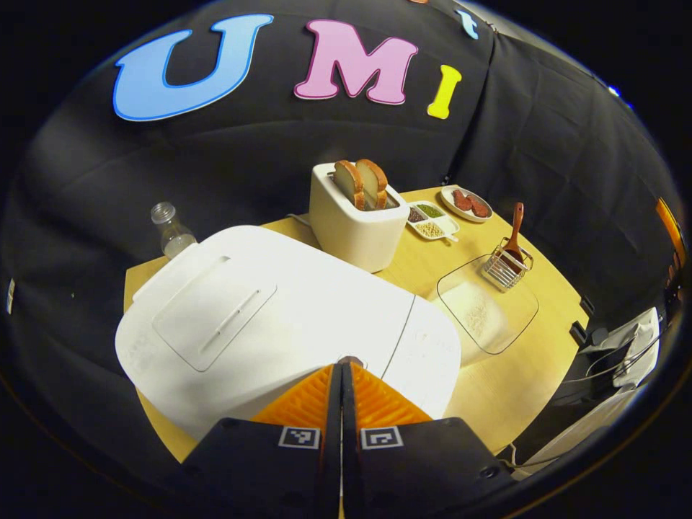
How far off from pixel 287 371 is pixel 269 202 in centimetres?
54.0

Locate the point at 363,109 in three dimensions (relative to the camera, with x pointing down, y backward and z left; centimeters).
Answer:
(-46.5, -50.3, -5.3)

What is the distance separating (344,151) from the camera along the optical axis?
0.589 m

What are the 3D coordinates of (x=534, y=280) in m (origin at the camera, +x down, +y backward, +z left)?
(0.070, -0.527, -0.576)

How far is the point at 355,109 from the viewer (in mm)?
495

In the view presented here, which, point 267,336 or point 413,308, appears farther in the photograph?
point 413,308

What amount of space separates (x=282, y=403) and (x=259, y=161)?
0.542m

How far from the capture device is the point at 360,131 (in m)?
0.560

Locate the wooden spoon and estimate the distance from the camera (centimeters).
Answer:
(515,230), 44.5 centimeters

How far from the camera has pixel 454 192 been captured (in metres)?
0.756

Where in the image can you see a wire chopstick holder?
(507, 267)

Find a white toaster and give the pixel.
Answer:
(357,220)

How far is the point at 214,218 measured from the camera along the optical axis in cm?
50.5

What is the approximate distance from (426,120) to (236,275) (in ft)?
2.755

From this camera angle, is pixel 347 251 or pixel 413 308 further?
pixel 347 251

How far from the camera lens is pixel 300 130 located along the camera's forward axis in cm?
46.6

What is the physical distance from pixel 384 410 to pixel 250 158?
1.824 feet

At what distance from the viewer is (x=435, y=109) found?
62.2 centimetres

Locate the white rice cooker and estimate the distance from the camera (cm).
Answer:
(279, 324), 16.0 cm

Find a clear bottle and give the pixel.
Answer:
[171,230]

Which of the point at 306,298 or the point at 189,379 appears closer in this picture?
the point at 189,379

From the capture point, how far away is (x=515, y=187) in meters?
0.806
